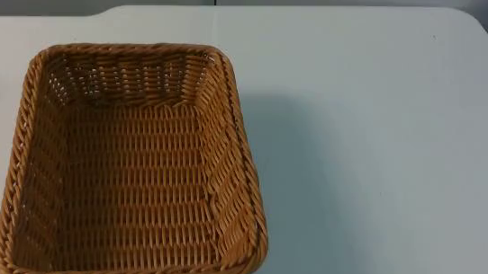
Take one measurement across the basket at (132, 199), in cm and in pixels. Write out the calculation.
Actual size ≈ 19.7 cm
Opposite edges: (7, 176), (257, 176)
Size in pixels = 257 - 7 = 250 px
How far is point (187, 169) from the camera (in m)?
0.531
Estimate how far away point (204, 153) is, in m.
0.544
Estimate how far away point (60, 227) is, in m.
0.477
